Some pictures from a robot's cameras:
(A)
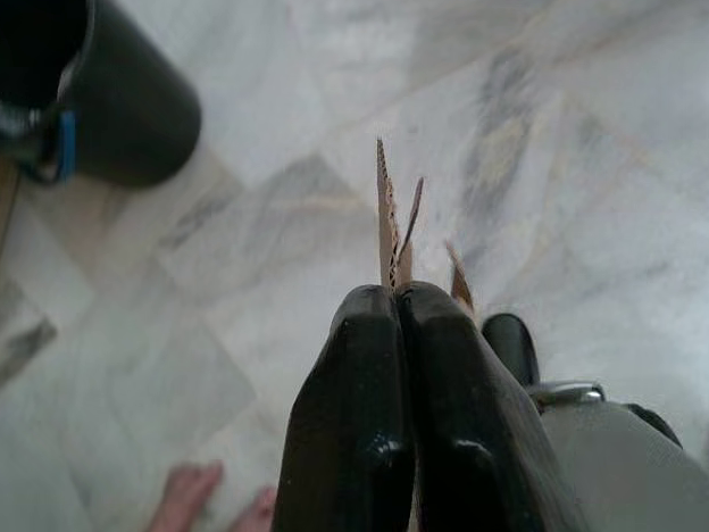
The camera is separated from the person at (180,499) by 70 cm.
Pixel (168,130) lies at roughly 76 cm from the camera.
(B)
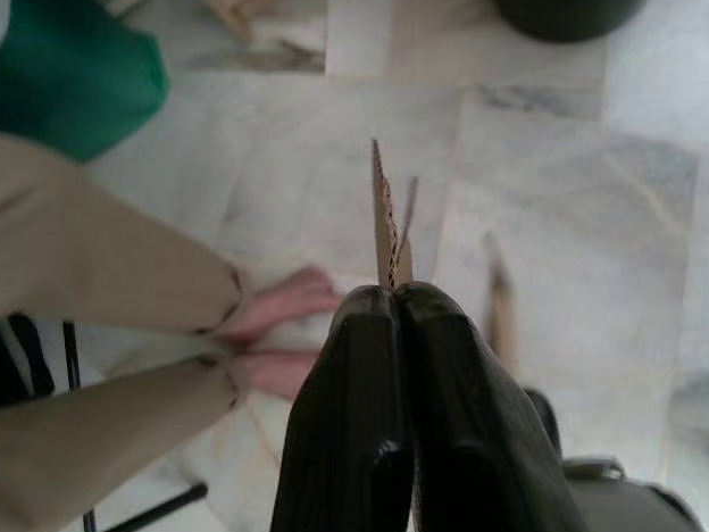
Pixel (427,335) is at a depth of 7 cm.
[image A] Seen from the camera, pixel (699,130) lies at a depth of 60 cm.
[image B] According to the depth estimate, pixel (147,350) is 82 cm from the camera.
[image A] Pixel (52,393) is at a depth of 86 cm.
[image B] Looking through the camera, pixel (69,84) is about 77 cm away.
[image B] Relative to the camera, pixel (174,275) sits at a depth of 45 cm.
